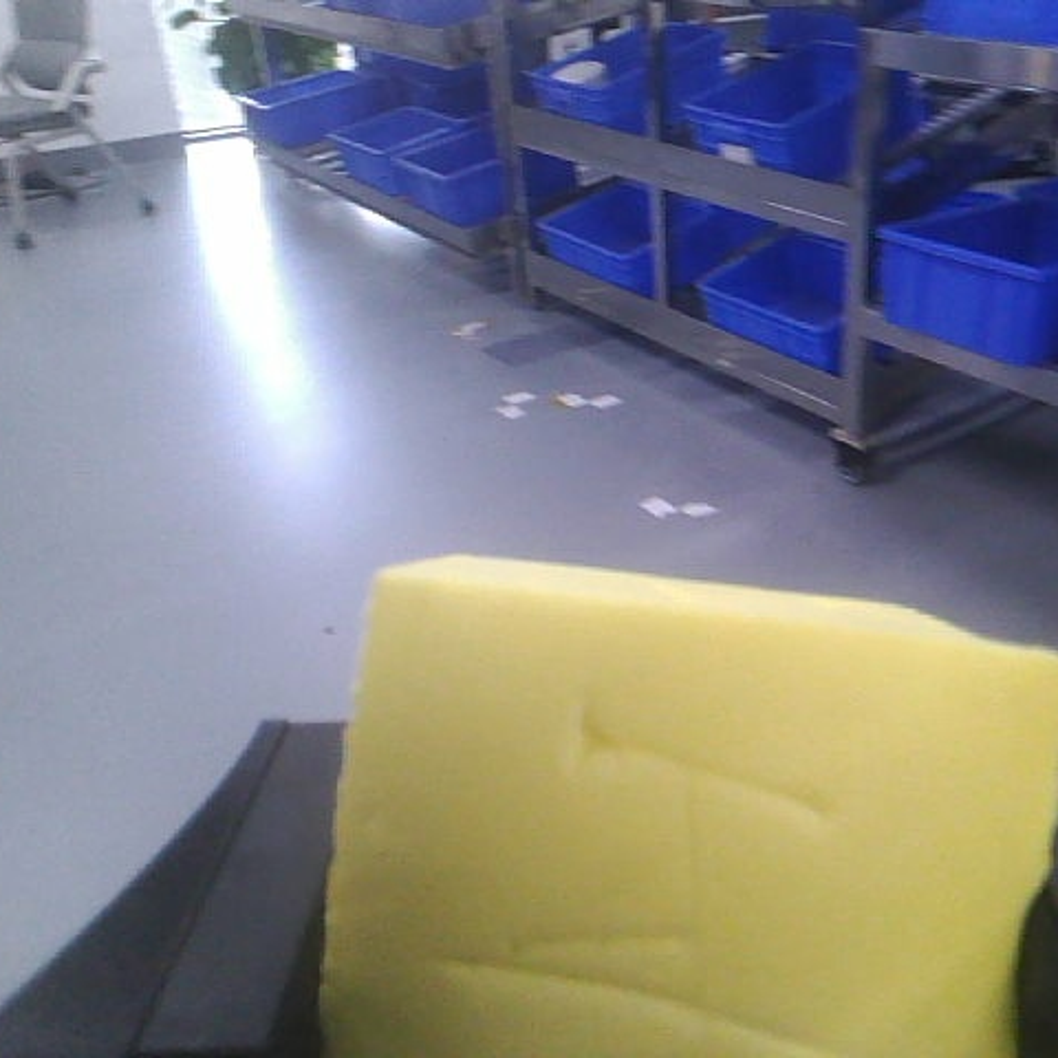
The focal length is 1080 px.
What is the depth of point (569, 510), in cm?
218.3
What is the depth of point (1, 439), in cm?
253.4
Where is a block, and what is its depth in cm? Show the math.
Position in the image: (697, 816)
Edge pixels: (338, 800), (1049, 868)
Size in pixels = √((1049 − 338)² + (868 − 800)²) = 714 px
True size ≈ 5.9 cm
Depth = focal length × true size ÷ size in pixels = 1080 × 5.9 ÷ 714 = 8.9 cm
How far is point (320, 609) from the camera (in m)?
1.910
